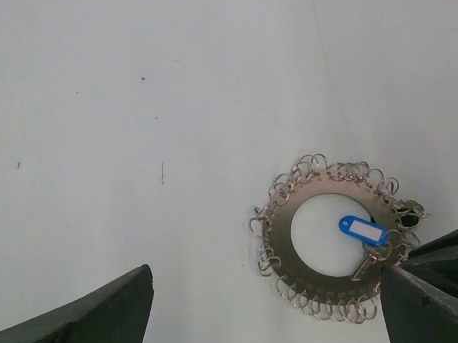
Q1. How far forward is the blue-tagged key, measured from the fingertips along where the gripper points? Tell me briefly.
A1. 6.1 in along the approach axis.

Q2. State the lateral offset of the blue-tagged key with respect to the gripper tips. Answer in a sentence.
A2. My estimate is 4.0 in to the right.

